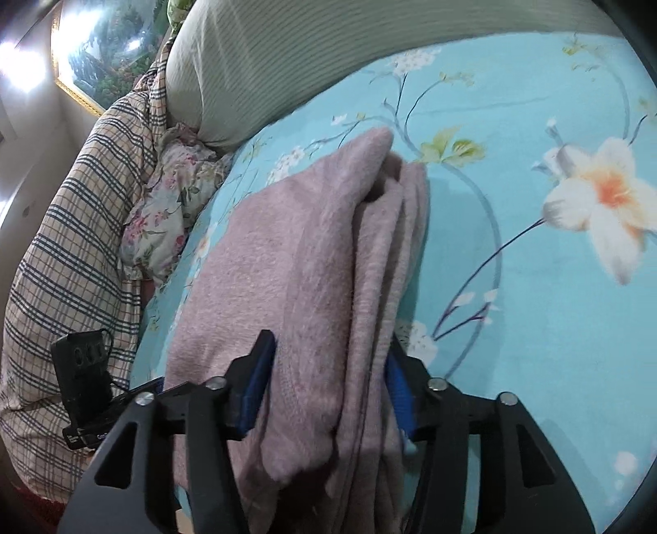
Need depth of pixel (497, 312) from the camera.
10.9 centimetres
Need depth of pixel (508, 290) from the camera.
11.0 centimetres
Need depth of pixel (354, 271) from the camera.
11.1 centimetres
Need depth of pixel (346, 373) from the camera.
9.5 centimetres
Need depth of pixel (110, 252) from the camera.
47.5 centimetres
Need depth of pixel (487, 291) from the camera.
11.9 centimetres
